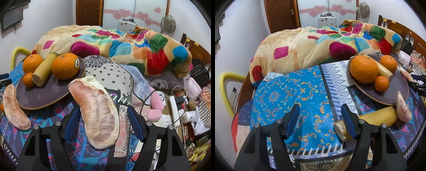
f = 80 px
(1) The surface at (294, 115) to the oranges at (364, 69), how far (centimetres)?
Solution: 13.8
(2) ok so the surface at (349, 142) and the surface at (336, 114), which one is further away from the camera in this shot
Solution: surface at (336, 114)
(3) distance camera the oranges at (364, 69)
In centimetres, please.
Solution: 13.3
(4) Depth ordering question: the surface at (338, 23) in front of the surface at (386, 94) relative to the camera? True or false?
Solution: false
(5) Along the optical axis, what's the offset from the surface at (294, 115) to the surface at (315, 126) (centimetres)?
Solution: 3.0
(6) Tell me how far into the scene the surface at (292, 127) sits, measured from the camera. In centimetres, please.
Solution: 8.0
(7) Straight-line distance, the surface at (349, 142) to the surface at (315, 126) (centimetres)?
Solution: 6.3
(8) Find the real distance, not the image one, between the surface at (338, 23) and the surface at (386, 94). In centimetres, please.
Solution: 205.7
